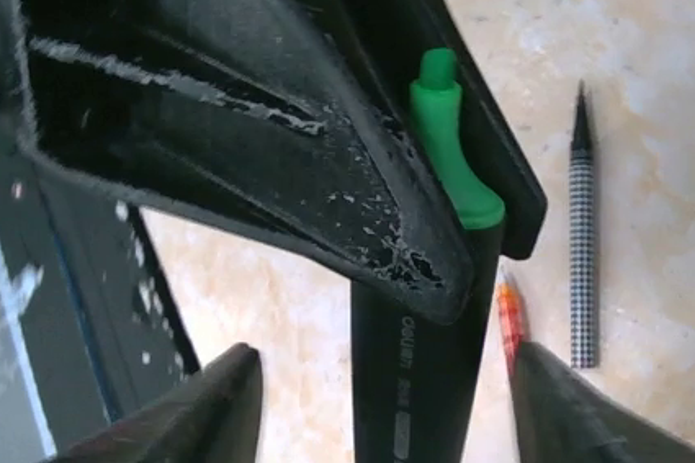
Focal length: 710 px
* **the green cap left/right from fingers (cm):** right: 0.9
